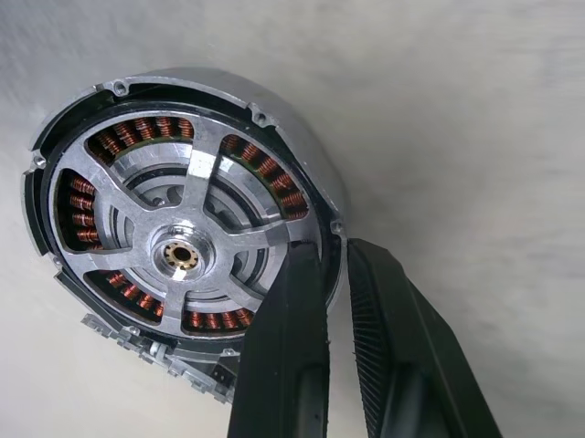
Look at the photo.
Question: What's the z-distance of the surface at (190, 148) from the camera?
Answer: About 9.5 centimeters.

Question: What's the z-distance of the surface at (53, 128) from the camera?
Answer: About 10.0 centimeters.

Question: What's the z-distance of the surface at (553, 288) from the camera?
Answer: About 10.9 centimeters.

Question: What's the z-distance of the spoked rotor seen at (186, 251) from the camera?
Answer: About 10.9 centimeters.

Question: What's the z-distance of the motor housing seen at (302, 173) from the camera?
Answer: About 9.5 centimeters.

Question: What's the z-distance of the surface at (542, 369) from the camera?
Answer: About 12.3 centimeters.

